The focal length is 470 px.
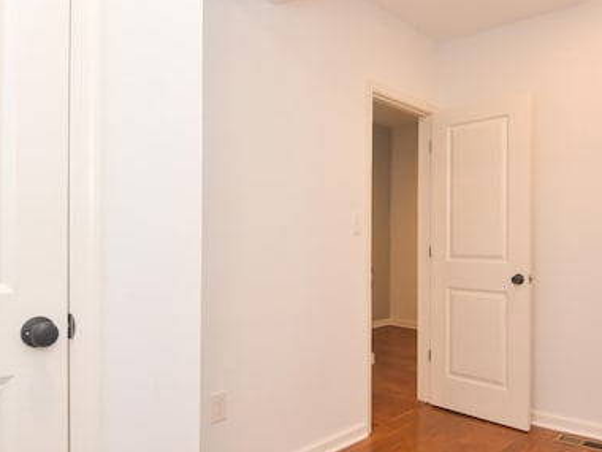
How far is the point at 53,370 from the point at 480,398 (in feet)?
8.51

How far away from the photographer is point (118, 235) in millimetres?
1183

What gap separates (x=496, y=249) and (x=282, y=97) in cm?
163

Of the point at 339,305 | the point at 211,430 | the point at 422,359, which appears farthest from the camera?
the point at 422,359

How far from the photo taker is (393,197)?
6277 millimetres

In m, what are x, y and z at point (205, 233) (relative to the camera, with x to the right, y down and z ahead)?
(-0.40, 0.04, 2.06)

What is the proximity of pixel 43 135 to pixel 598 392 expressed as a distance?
9.79ft

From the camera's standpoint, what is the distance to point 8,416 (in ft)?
3.55

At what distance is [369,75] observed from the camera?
2833mm

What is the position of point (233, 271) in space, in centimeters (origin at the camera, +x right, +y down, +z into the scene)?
(-29, 21, 215)

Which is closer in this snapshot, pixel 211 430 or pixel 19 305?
pixel 19 305

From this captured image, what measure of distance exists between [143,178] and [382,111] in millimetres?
4502

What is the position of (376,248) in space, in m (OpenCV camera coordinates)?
(1.03, 0.31, 6.20)

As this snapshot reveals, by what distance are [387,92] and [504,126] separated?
0.77 metres

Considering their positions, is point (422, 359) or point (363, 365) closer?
point (363, 365)

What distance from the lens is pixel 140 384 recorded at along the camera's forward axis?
121cm

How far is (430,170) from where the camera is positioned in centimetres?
328

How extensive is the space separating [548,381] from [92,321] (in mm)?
2716

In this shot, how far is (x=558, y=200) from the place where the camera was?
2.79 m

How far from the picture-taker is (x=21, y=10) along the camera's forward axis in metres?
1.12

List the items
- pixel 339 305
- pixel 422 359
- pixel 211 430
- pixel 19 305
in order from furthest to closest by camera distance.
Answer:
pixel 422 359 > pixel 339 305 > pixel 211 430 > pixel 19 305

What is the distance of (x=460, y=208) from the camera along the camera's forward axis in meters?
3.08

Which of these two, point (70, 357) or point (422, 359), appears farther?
point (422, 359)
